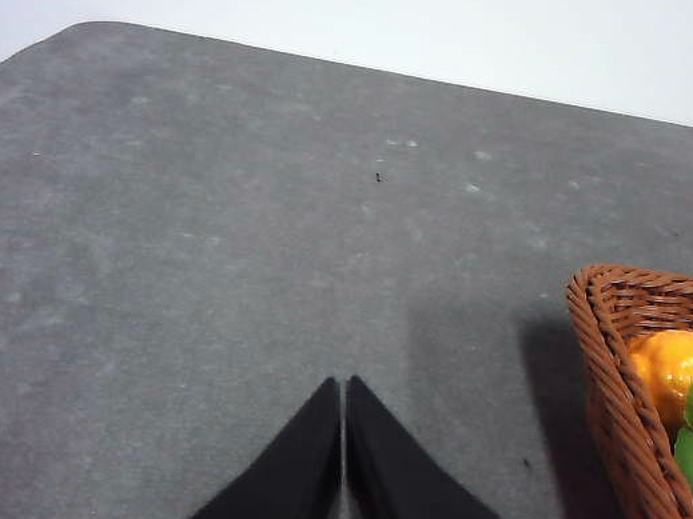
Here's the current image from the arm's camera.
which nearer the point at (677,32) vs the point at (319,300): point at (319,300)
which nearer the point at (43,188) vs the point at (302,187): point at (43,188)
which nearer the point at (386,138) vs the point at (585,264): point at (585,264)
camera depth of the point at (657,235) (inches): 19
range the point at (302,187) to the point at (677,32) (inches): 20
distance from the point at (585,264) to the point at (319,300) (inches): 8
spatial distance the point at (43,188) to the point at (386,138) (inches): 11
